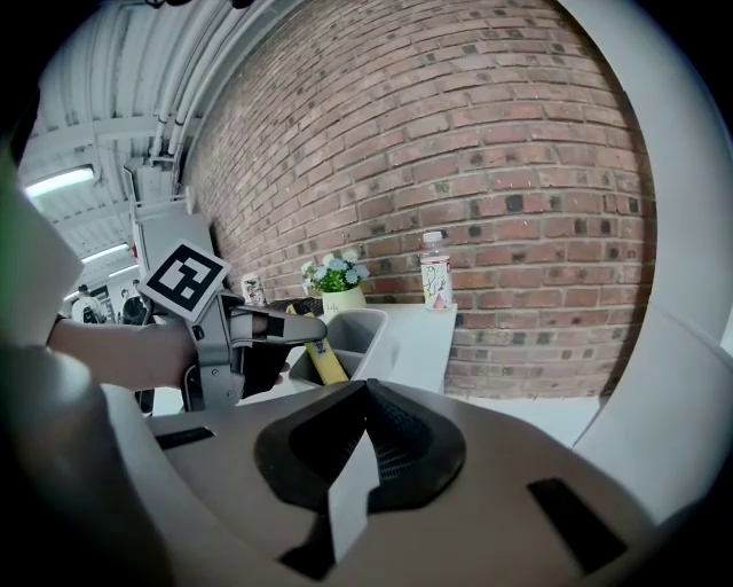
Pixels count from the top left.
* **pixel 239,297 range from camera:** 13.5 cm
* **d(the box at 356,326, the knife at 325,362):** 7.8 cm
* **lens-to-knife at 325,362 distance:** 19.4 cm
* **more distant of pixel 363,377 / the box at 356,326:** the box at 356,326
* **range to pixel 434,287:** 35.7 cm
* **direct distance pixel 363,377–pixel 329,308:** 32.5 cm
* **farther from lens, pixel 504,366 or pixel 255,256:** pixel 255,256
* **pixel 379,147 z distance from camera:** 38.7 cm
